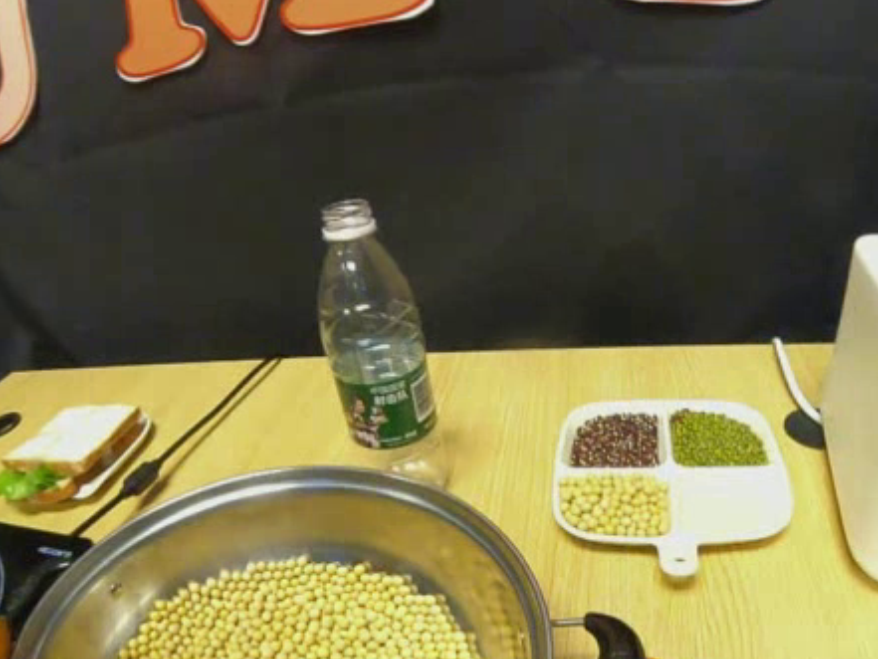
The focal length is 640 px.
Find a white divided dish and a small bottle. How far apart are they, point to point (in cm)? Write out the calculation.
White divided dish: at (723, 498), depth: about 36.7 cm
Small bottle: at (369, 309), depth: about 35.3 cm
Difference in the image plane: about 24.5 cm
Depth difference = 36.7 - 35.3 = 1.4 cm
Total distance = sqrt(difference in the image plane^2 + depth difference^2) = sqrt(24.5^2 + 1.4^2) = 24.5 cm
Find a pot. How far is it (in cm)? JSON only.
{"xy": [325, 512], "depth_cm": 34.6}
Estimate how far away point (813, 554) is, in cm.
32.9
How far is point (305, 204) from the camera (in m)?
0.611
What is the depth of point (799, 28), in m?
0.425
